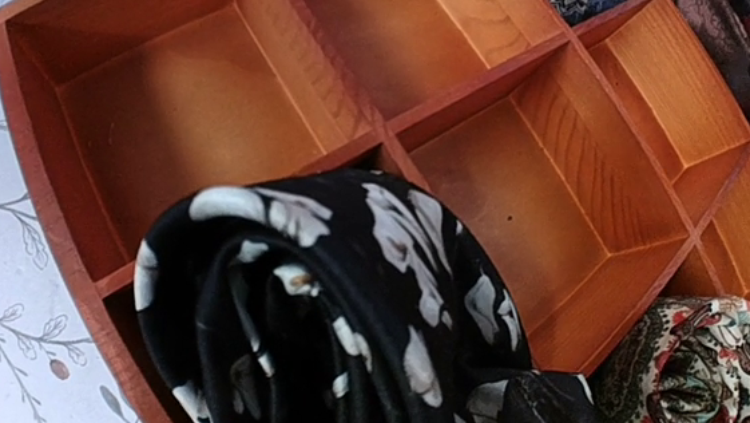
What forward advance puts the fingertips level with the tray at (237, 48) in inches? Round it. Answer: ~4 in
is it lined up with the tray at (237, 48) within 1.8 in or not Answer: no
